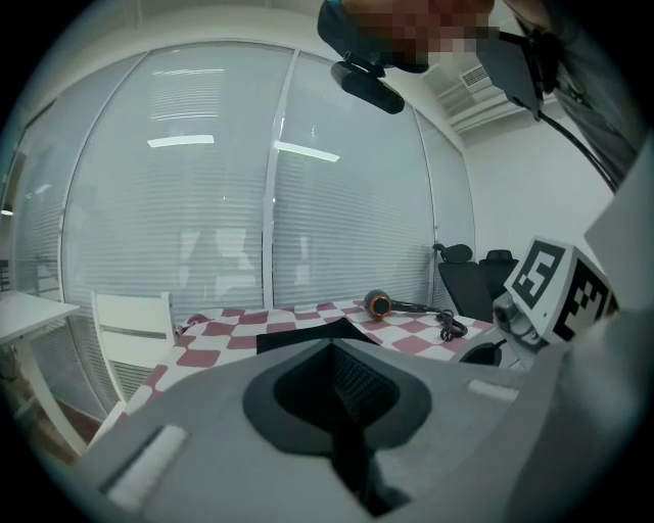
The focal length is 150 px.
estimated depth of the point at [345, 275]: 683 millimeters.
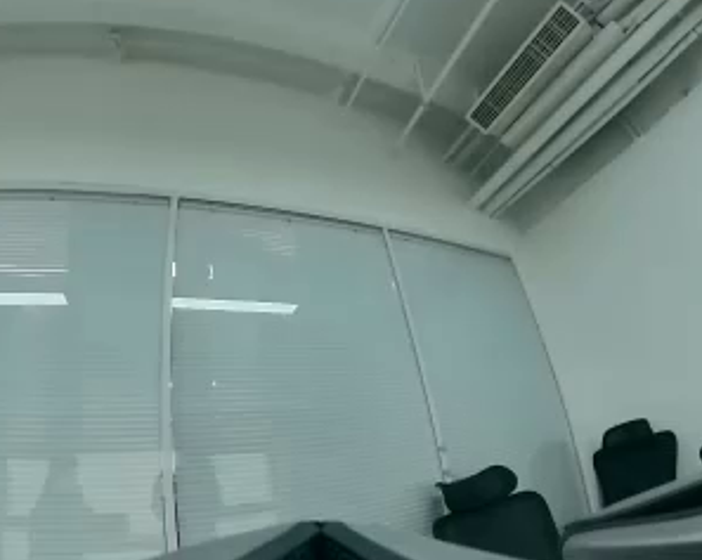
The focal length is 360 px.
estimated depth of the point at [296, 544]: 81 millimeters.
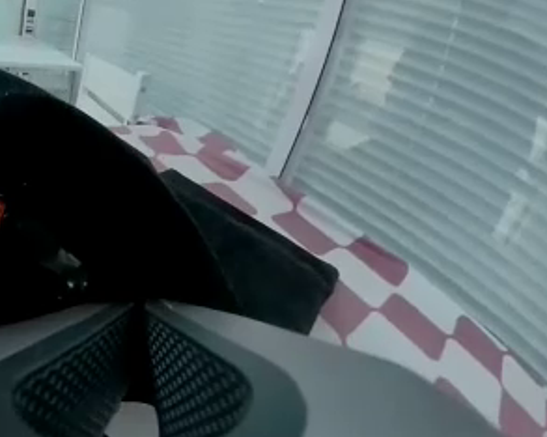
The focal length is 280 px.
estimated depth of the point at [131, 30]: 648 millimeters.
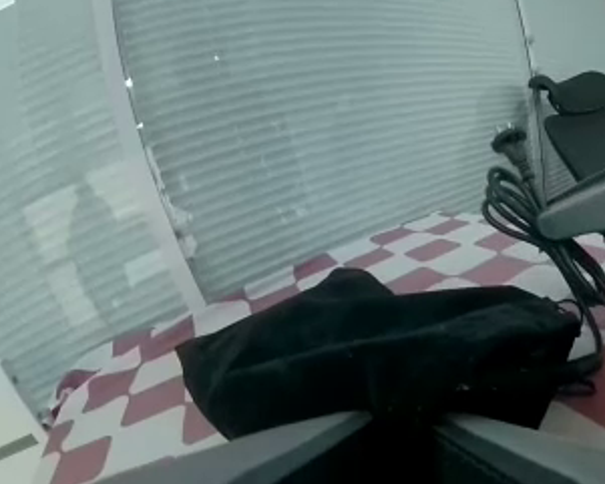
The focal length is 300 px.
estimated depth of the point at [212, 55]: 499 millimeters.
